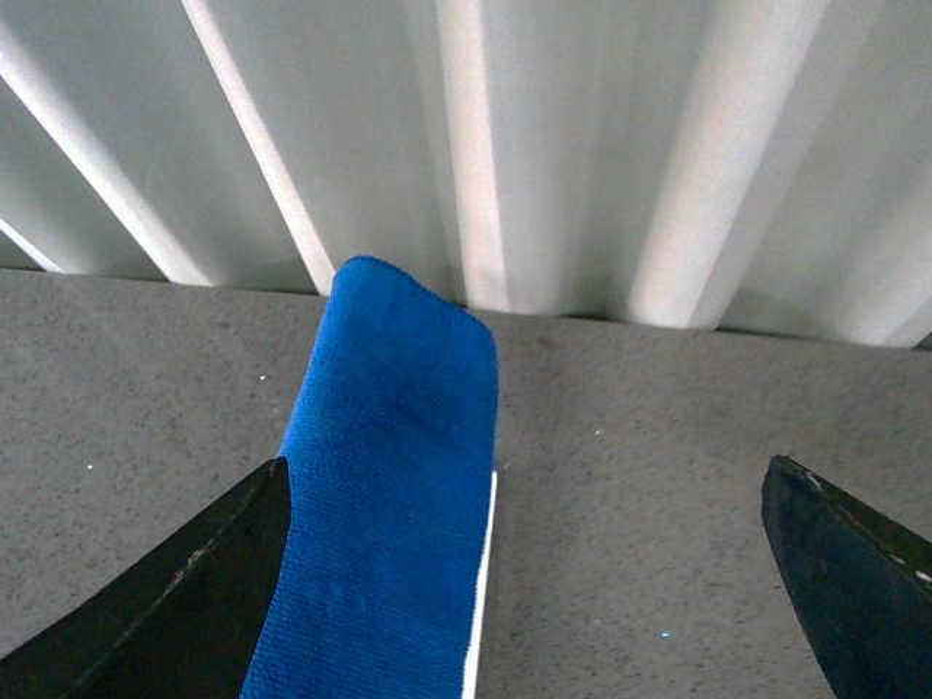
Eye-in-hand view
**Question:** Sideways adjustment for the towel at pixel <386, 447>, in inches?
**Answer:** left 1.8in

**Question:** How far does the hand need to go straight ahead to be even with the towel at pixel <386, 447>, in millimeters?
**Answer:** about 138mm

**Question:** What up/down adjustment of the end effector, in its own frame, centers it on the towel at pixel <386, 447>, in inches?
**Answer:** down 4.1in

